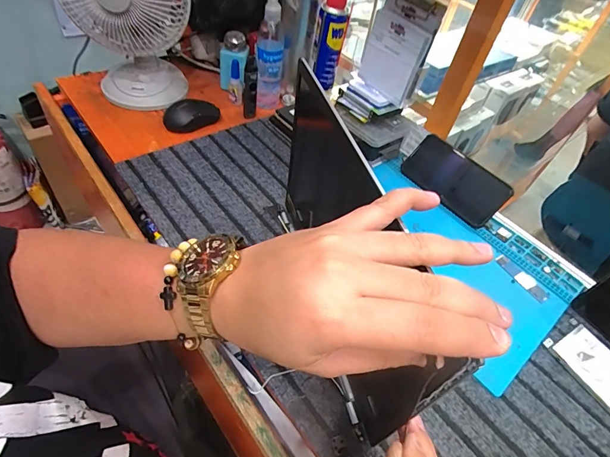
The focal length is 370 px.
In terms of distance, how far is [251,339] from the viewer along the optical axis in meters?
0.209

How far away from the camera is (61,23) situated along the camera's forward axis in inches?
47.25

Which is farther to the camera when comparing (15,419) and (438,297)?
(15,419)

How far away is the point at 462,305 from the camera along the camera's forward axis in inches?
7.39

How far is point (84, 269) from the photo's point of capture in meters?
0.281

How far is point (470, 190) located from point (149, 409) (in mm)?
572

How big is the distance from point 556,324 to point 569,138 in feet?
5.066

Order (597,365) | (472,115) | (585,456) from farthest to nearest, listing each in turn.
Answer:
(472,115) > (597,365) > (585,456)

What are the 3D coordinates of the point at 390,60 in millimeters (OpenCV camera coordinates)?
(136, -267, 583)

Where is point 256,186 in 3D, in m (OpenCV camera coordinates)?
(-0.076, -0.066, 0.571)

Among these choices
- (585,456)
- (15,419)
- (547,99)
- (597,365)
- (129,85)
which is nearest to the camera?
(15,419)

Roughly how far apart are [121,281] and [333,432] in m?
0.245

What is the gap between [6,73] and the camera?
1353 millimetres

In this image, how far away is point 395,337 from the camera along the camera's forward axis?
169 millimetres

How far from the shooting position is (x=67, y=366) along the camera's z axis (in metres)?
0.525

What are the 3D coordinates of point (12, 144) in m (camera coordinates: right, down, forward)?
(-1.050, -0.302, 1.310)

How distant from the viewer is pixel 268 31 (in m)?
0.638

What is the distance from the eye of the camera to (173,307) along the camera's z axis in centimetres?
24.0

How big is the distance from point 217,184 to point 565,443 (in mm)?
529

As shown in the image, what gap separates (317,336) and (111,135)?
0.650 meters

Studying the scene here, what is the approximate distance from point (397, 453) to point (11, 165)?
1.450 meters

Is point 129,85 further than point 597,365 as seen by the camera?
Yes

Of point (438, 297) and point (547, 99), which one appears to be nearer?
point (438, 297)
